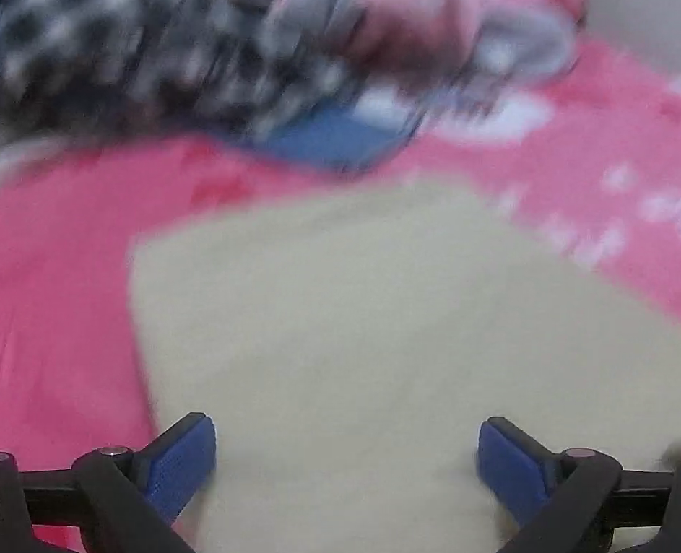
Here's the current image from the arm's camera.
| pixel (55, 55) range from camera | 43.1 cm |
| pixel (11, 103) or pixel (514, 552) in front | pixel (514, 552) |
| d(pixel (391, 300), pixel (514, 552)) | 18.1 cm |
